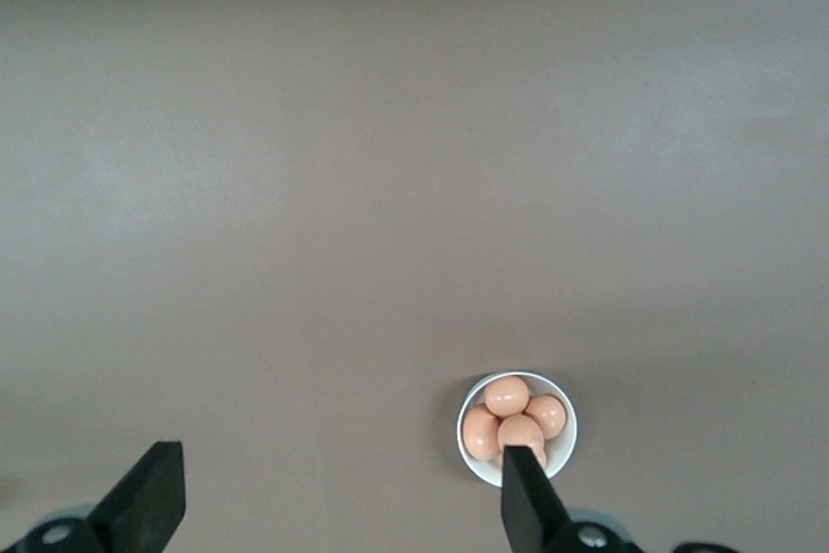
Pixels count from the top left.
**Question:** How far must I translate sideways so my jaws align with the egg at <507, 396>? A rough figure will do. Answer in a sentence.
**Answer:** The TCP must translate sideways to align with the egg at <507, 396>, by 5 in right.

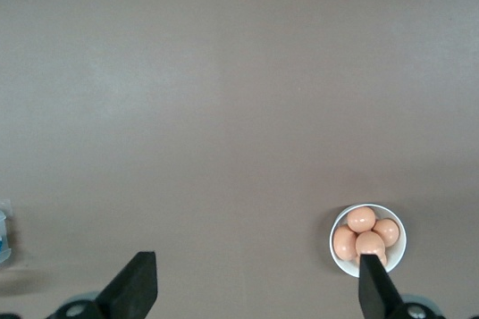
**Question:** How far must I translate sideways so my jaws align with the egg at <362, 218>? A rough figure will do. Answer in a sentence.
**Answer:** The TCP must translate sideways to align with the egg at <362, 218>, by 5 in right.

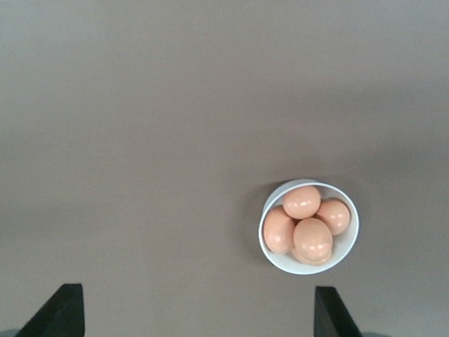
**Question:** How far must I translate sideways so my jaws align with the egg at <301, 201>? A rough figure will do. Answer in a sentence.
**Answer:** The TCP must translate sideways to align with the egg at <301, 201>, by 4 in right.

